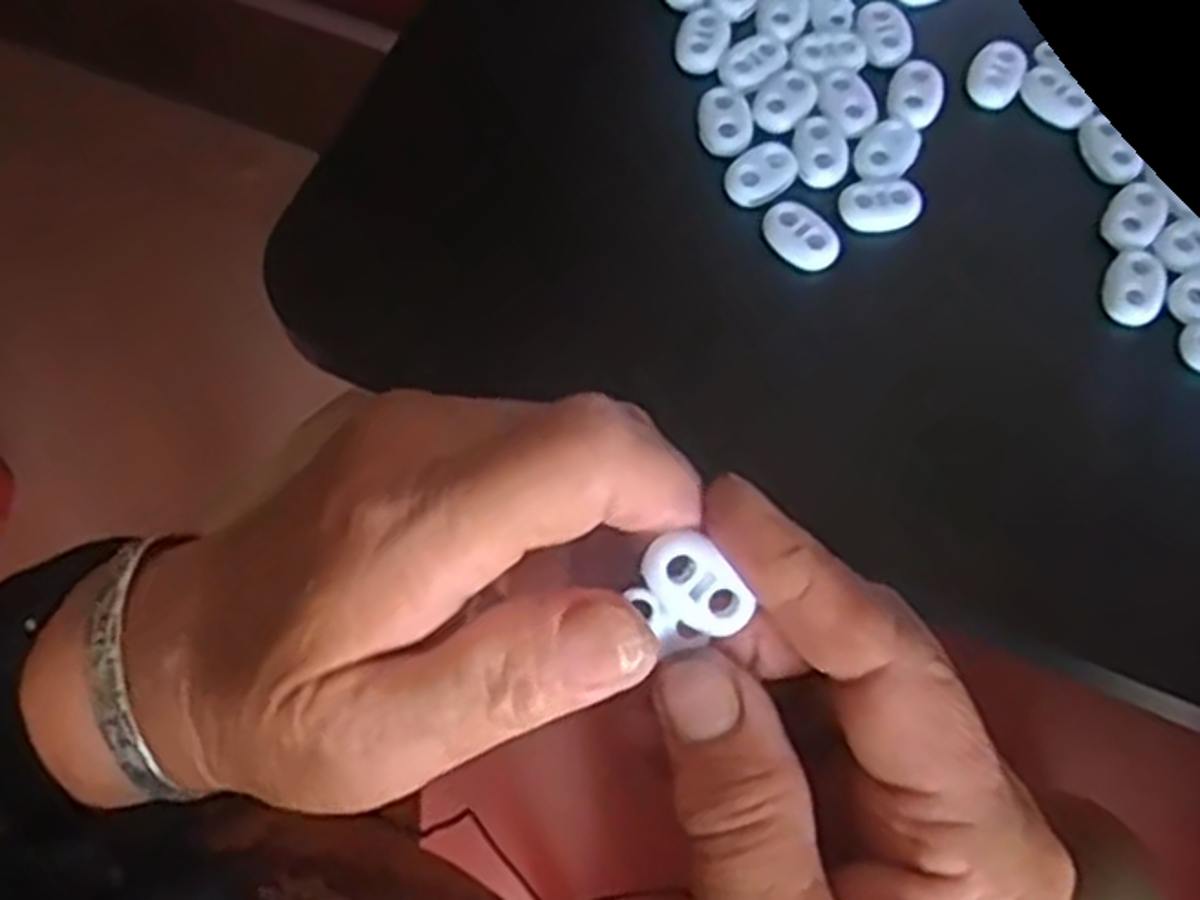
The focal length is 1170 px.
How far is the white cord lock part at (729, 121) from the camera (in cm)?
33.6
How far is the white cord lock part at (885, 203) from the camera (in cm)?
32.7
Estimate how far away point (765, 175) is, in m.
0.327
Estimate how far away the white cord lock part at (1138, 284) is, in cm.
31.7
